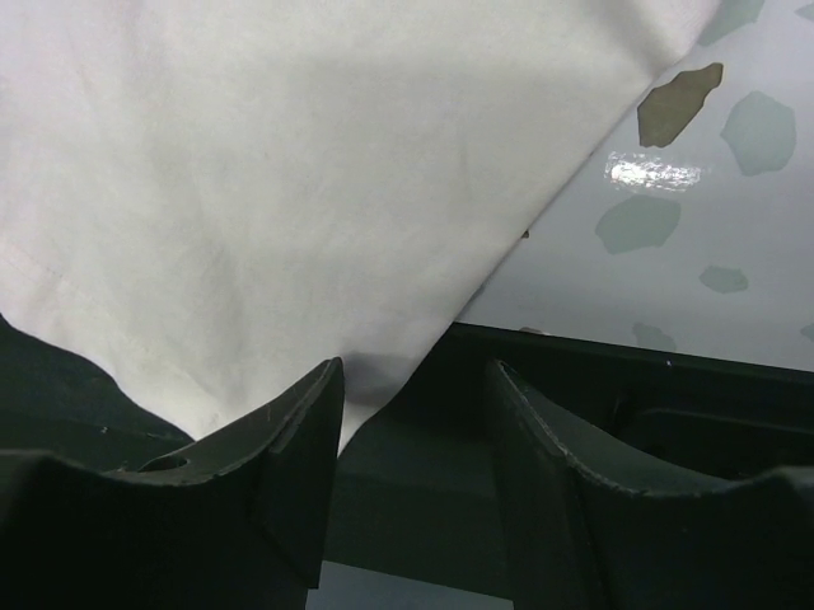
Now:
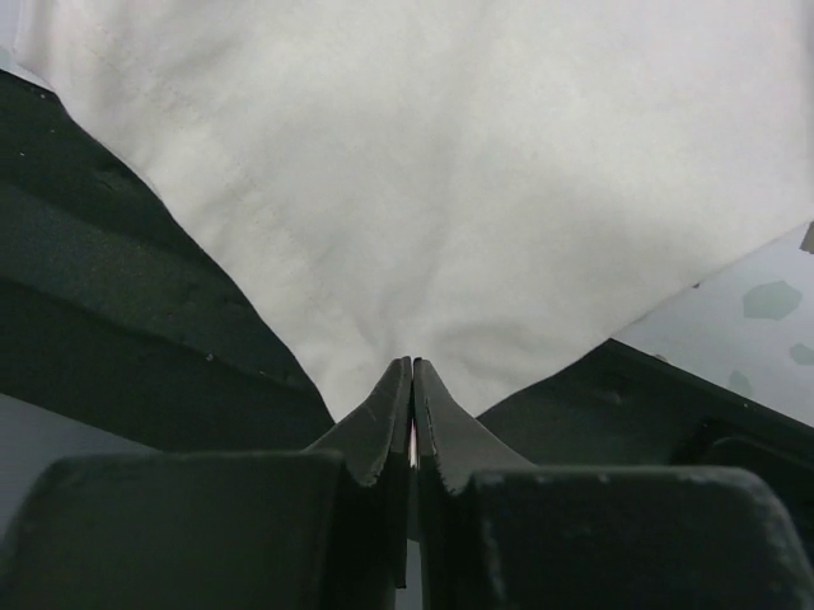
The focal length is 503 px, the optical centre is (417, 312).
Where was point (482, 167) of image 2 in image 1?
[226, 187]
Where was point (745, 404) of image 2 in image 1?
[670, 361]
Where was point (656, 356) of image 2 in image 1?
[524, 329]
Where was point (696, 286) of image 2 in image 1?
[526, 235]
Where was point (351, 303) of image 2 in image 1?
[185, 356]
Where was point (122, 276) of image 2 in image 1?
[16, 380]
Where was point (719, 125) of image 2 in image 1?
[445, 35]
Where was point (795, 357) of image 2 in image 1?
[713, 285]
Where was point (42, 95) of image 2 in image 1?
out of view
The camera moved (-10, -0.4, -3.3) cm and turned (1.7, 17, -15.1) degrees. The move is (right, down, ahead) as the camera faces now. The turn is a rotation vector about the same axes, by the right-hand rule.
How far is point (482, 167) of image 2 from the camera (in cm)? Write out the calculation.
In image 1: (226, 187)
Lens distortion: small
Corrected for the turn = (226, 187) rotated by (-1.7, -17, 15.1) degrees = (79, 109)
Disparity in x = 79 - 482 = -403 px
Pixels from centre = 79 - 417 = -338 px
Depth = (focal length * move right - pixels from centre * move ahead) / disparity = (503 * (-10) - (-338) * (-3.3)) / (-403) = (-5030 - 1115.4) / (-403) = -6145.4 / (-403) = 15.2 cm
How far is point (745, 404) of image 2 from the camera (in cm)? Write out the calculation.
In image 1: (670, 361)
Lens distortion: small
Corrected for the turn = (670, 361) rotated by (-1.7, -17, 15.1) degrees = (484, 411)
Disparity in x = 484 - 745 = -261 px
Pixels from centre = 484 - 417 = 67 px
Depth = (focal length * move right - pixels from centre * move ahead) / disparity = (503 * (-10) - 67 * (-3.3)) / (-261) = (-5030 - (-221.1)) / (-261) = -4808.9 / (-261) = 18.4 cm
